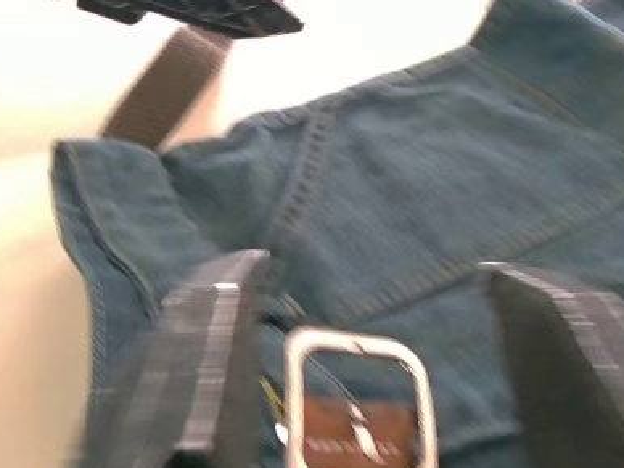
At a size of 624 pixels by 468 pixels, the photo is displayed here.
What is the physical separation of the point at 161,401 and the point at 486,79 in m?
0.335

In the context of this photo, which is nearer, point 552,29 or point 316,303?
point 316,303

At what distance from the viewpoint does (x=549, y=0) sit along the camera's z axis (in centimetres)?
35.6

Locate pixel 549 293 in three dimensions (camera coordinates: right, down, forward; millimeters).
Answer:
(30, 7, 79)

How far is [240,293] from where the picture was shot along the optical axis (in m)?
0.079

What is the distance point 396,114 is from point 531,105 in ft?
0.247

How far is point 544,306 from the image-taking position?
8.0 cm

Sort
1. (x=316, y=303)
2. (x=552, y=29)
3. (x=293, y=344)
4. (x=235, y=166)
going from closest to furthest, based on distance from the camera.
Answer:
(x=293, y=344)
(x=316, y=303)
(x=235, y=166)
(x=552, y=29)

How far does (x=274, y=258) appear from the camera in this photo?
253 mm

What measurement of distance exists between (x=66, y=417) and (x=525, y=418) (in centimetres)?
17.2

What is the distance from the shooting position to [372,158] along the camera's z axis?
1.010 ft

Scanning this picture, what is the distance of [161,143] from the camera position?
1.039 ft

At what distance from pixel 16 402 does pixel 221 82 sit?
0.719 ft

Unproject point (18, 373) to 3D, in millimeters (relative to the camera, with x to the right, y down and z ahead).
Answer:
(-102, 49, 226)

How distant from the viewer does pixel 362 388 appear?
0.605 feet

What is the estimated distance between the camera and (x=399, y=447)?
0.545ft

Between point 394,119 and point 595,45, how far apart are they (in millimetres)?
121

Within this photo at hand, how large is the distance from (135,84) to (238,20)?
64 mm

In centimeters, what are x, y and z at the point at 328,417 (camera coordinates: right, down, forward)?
(0.5, 4.8, 17.0)

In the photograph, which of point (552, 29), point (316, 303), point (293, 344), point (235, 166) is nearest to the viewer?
point (293, 344)

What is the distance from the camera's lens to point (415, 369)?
188 mm

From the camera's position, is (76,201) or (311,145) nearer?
(76,201)

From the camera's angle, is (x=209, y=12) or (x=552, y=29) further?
(x=552, y=29)
